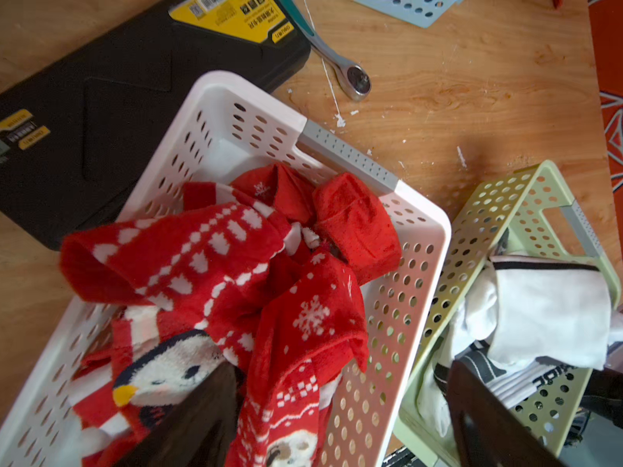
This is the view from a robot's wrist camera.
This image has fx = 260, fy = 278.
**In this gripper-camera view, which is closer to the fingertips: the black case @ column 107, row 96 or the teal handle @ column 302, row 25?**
the black case

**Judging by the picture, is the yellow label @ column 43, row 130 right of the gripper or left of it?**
left

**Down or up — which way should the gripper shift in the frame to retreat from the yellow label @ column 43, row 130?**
down

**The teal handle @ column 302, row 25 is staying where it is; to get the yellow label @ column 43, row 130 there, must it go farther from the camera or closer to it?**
farther

